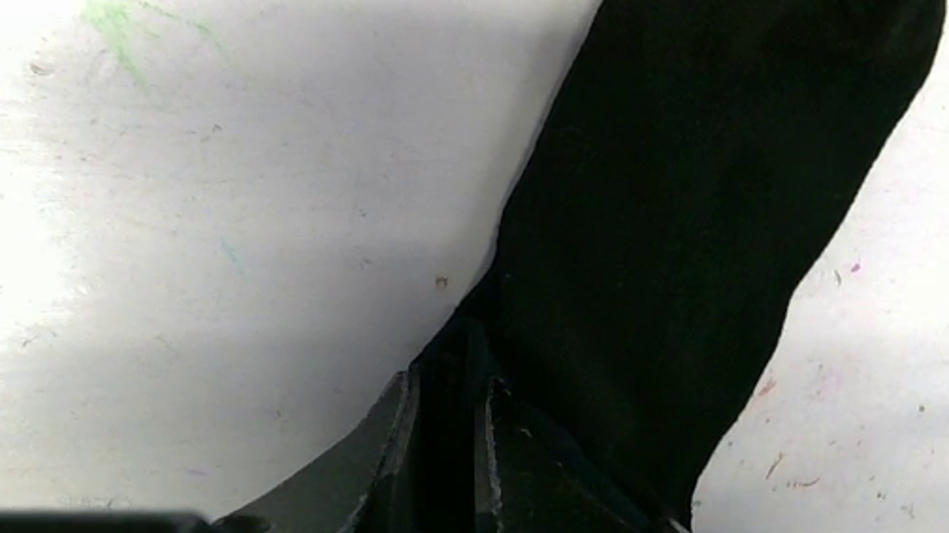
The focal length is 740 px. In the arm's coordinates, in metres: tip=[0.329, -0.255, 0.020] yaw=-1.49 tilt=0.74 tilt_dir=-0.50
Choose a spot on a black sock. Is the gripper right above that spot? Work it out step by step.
Black sock: at (759, 46)
Spot straight below the gripper: (451, 389)
Gap right in the picture ≈ 0.075 m
Gap up in the picture ≈ 0.069 m
Picture right, in the arm's axes = (cos(yaw), sin(yaw)) = (cos(-1.49), sin(-1.49)) = (0.081, -0.997)
Picture up, in the arm's axes = (-sin(yaw), cos(yaw)) = (0.997, 0.081)
Move = gap right · picture right + gap up · picture up = 0.075 · (0.081, -0.997) + 0.069 · (0.997, 0.081) = (0.075, -0.069) m
Target = tip + move = (0.329, -0.255) + (0.075, -0.069) = (0.404, -0.324) m
Distance to move = √(0.075² + (-0.069)²) = 0.102 m
Lined up (within 0.02 m)? 0.102 ≥ 0.02, so no
